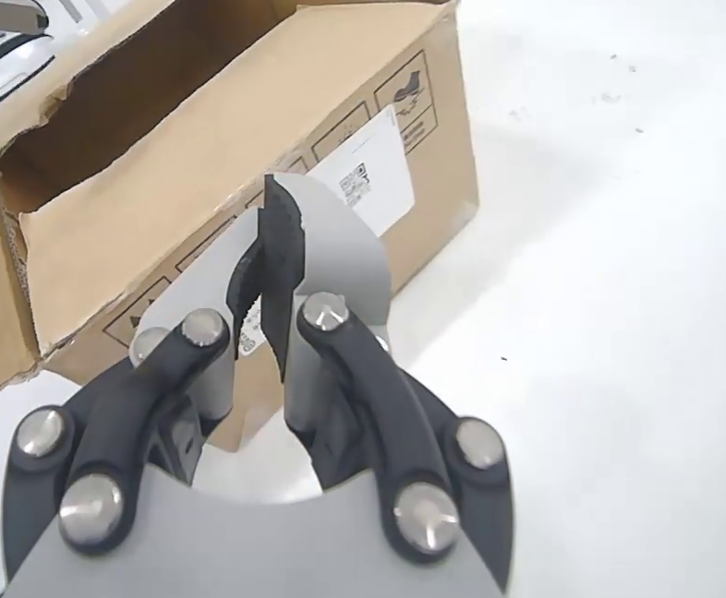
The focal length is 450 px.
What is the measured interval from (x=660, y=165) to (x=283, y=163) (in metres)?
0.263

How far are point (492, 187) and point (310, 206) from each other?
0.258 metres

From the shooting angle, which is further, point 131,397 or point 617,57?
point 617,57

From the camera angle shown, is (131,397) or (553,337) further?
(553,337)

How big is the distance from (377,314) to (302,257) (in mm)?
20

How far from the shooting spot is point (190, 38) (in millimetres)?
336

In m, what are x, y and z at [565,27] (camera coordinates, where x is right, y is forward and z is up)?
(0.180, 0.384, 0.235)

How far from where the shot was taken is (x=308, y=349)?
84 mm

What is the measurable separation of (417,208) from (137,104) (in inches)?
10.48

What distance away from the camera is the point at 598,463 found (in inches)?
9.79

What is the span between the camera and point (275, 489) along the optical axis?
273 mm

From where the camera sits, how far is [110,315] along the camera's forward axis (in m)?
0.162

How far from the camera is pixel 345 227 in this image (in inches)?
3.90

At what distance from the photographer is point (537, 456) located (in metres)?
0.256

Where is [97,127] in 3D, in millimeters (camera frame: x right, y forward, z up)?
(-229, 329, 143)

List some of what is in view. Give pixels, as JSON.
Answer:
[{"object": "box", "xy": [248, 109]}]

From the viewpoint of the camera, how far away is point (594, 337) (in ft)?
0.899

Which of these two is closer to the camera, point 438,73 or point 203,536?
point 203,536
